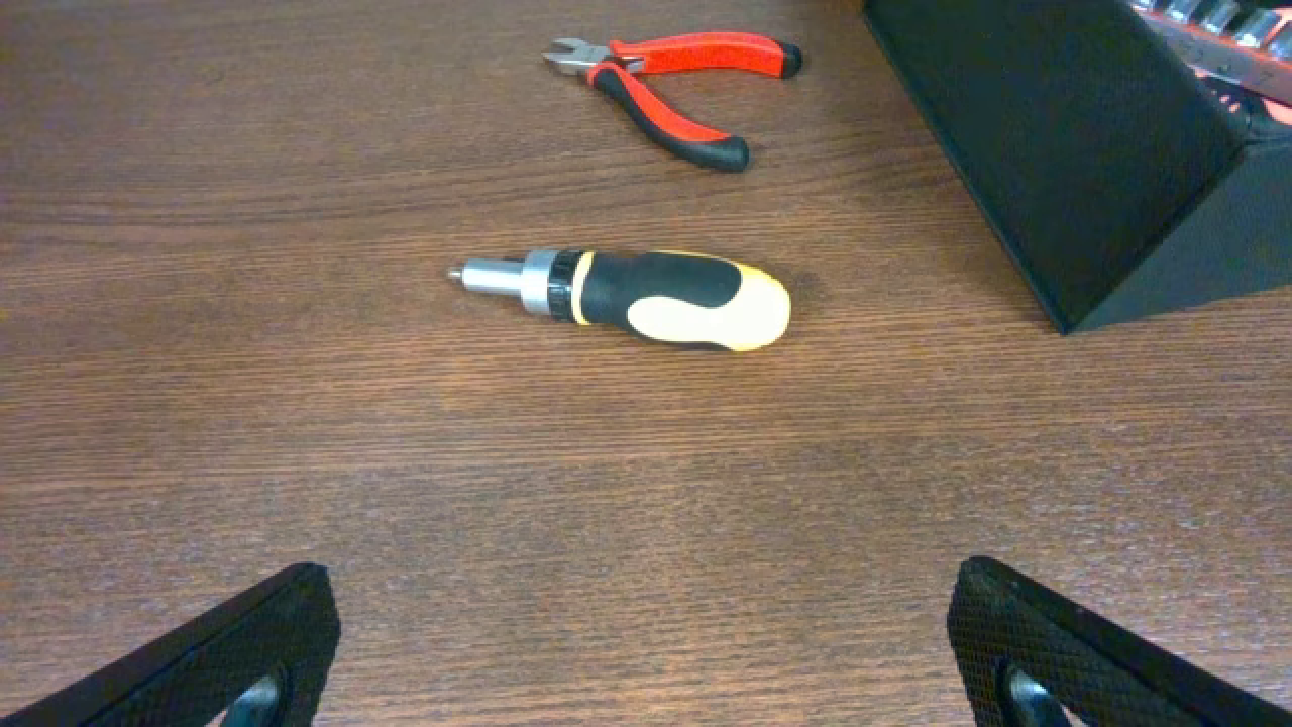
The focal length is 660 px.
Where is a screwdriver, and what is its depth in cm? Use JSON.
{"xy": [689, 299], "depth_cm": 19.7}
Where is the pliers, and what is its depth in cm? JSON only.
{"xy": [697, 51], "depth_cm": 28.0}
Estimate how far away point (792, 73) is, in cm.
28.0
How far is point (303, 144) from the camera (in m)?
0.281
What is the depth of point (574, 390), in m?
0.217
